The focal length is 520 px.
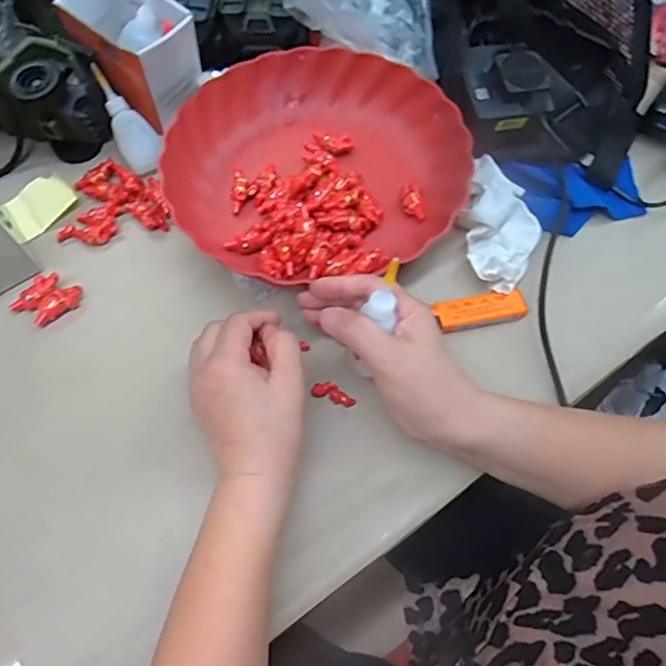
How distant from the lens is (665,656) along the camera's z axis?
18.7 cm

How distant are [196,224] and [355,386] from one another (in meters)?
0.18

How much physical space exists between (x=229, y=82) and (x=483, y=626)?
1.494ft

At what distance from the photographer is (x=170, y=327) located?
41.8 centimetres

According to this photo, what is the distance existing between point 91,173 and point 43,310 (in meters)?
0.14

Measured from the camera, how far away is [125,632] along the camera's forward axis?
314 millimetres

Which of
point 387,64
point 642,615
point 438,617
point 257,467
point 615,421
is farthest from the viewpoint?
point 387,64

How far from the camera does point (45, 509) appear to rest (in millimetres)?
339

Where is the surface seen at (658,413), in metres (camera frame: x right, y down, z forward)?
(0.669, 0.166, 1.081)

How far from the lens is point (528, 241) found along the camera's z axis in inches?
16.33

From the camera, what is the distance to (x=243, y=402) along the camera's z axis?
12.02 inches

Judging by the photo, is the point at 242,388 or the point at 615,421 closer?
the point at 242,388

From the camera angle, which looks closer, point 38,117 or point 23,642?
point 23,642

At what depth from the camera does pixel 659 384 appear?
111.1 centimetres

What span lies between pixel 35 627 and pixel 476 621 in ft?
0.84

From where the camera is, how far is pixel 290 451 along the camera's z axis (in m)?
0.31

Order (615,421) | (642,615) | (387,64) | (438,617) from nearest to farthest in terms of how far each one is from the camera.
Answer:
(642,615), (615,421), (438,617), (387,64)

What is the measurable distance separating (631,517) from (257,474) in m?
0.19

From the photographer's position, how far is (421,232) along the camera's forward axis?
0.43m

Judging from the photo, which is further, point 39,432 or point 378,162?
point 378,162

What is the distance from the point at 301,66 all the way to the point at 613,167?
0.973 feet

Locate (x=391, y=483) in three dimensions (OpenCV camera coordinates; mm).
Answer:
(40, 104, 362)

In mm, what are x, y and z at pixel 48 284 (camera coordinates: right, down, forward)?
(-226, -38, 412)
